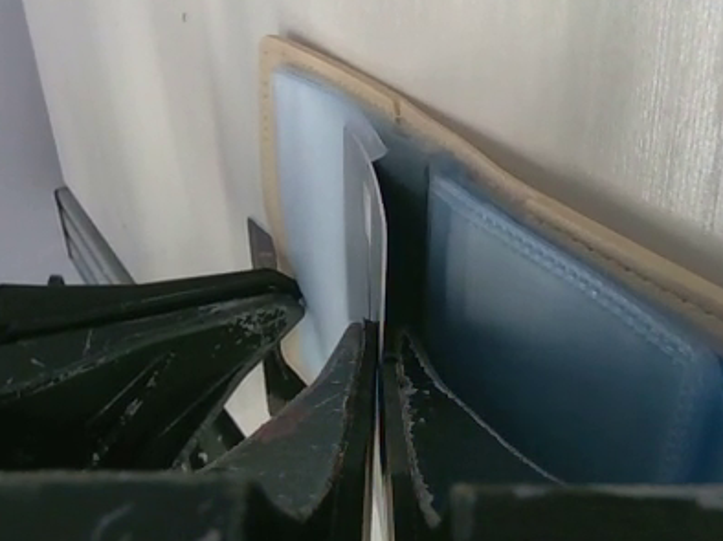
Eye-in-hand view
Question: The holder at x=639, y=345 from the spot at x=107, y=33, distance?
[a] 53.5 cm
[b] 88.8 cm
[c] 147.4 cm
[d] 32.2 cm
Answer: [d]

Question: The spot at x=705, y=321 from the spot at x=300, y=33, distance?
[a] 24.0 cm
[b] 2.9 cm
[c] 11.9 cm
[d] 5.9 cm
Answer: [c]

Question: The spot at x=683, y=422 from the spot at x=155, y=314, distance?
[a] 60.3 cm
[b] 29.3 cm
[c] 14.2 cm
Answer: [c]

